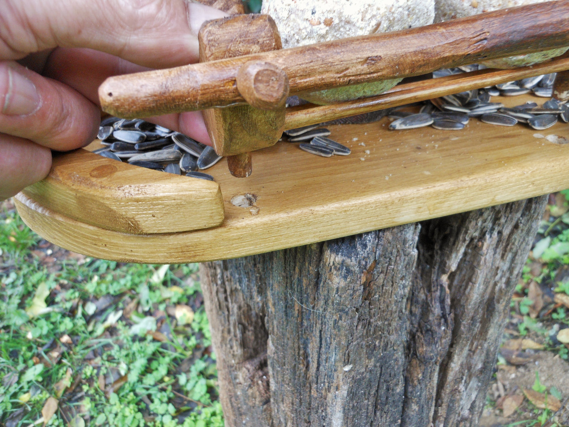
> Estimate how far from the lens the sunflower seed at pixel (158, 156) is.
0.190 metres
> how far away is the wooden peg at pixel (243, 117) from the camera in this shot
0.146 metres
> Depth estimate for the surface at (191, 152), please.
0.194 metres
